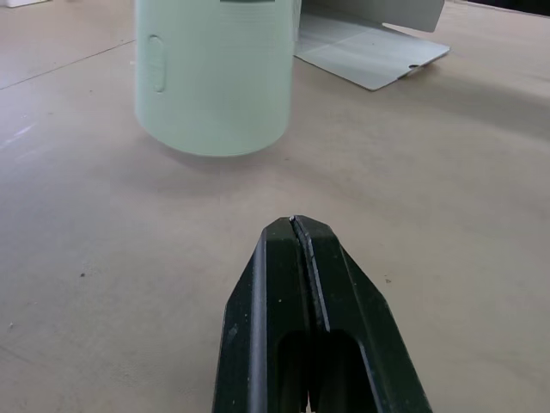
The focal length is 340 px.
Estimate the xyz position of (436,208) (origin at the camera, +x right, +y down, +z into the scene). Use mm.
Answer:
(78, 3, 161)

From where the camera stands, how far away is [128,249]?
0.443 feet

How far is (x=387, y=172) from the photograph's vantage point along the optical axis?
7.12 inches

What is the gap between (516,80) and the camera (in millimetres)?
274

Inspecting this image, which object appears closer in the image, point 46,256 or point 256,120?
point 46,256

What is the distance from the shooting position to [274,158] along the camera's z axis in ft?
0.604

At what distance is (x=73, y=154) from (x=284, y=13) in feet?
0.425

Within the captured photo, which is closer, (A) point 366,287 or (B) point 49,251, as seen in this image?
(A) point 366,287

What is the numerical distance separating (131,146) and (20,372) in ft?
0.391

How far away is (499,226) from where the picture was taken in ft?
0.506

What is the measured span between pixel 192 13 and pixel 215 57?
0.018 m

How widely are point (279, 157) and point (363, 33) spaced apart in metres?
0.214

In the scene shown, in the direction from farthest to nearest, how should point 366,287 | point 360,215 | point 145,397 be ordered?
point 360,215, point 145,397, point 366,287

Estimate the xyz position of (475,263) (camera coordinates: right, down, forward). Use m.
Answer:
(0.083, 0.025, 0.138)

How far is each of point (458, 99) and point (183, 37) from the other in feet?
0.673

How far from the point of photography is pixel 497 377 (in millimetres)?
105

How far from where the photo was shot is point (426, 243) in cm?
14.5

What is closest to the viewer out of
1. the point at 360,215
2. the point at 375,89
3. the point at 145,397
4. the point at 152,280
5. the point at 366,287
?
the point at 366,287

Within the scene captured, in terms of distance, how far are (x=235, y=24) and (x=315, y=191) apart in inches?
3.22

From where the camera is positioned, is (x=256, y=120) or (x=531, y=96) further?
(x=531, y=96)

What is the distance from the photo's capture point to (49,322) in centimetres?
11.2

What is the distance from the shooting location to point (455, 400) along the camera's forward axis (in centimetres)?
10.0

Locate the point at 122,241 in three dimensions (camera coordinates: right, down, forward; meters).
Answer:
(-0.063, 0.016, 0.138)
